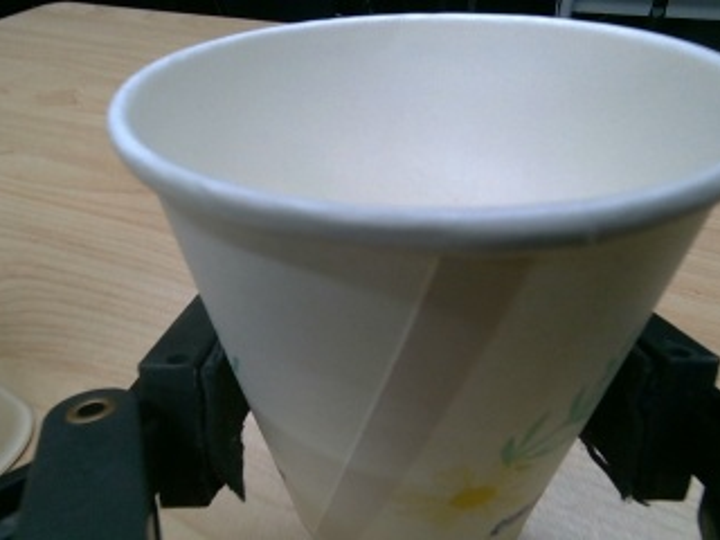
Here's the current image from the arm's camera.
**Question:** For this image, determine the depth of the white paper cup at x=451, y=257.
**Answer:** 1.4 inches

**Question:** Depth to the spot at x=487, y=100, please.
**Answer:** 3.3 inches

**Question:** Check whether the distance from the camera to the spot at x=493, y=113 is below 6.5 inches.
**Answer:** yes

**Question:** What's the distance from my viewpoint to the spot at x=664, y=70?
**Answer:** 2.5 inches

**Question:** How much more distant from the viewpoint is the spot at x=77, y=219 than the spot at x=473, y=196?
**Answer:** 5.7 inches

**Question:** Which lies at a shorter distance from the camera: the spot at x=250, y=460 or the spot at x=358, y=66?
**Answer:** the spot at x=358, y=66

